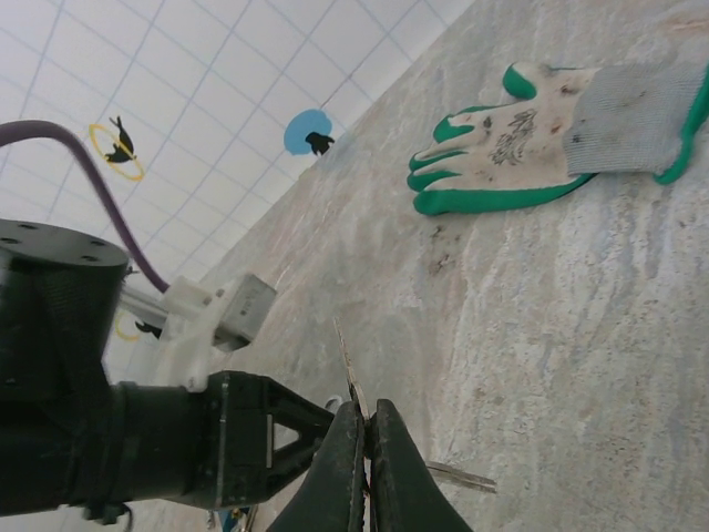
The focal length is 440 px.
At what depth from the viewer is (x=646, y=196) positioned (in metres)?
0.220

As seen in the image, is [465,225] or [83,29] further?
[83,29]

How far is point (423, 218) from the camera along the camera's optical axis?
364 millimetres

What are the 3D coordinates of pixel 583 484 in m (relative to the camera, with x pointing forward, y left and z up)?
(0.180, -0.094, -0.092)

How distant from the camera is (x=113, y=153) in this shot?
27.75 inches

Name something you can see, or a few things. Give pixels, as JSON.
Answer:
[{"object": "key", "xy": [351, 382]}]

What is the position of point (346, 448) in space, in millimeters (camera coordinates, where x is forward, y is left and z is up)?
(71, 2, -30)

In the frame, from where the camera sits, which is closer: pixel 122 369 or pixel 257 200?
pixel 257 200

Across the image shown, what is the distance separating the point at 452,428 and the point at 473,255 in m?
0.115

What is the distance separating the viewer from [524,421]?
213 mm

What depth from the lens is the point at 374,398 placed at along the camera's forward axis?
1.000 ft

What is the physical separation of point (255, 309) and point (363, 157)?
315 mm

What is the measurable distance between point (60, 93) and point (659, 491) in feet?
2.634

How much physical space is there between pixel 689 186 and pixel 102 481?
304 millimetres

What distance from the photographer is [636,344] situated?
0.190 meters

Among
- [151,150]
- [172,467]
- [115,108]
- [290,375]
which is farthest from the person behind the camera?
[151,150]

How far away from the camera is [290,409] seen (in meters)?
0.258

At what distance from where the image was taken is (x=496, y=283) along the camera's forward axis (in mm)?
270
